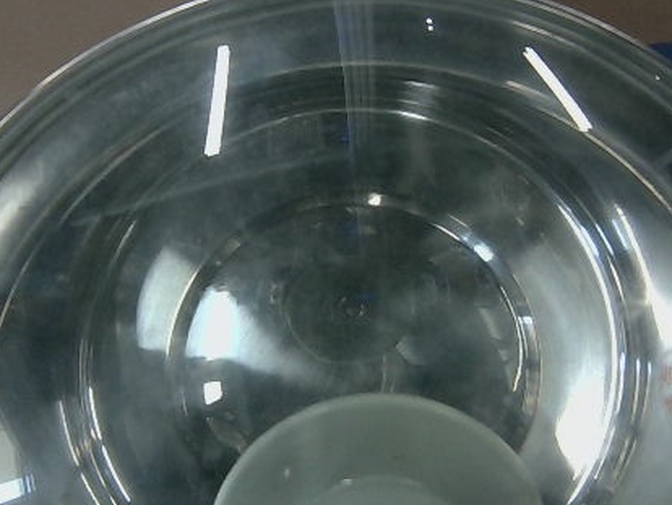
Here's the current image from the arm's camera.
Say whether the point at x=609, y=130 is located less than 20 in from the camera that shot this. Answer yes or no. yes
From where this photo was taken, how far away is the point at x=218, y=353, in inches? It's about 10.1 in away.
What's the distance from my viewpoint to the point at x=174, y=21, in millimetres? Roughly 163 mm from the viewpoint.
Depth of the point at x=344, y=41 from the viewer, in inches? Maybe 6.9 in.
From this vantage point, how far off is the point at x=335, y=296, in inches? The camera is 10.3 in from the point at x=335, y=296.
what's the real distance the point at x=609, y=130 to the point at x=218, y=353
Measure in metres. The distance is about 0.146 m.
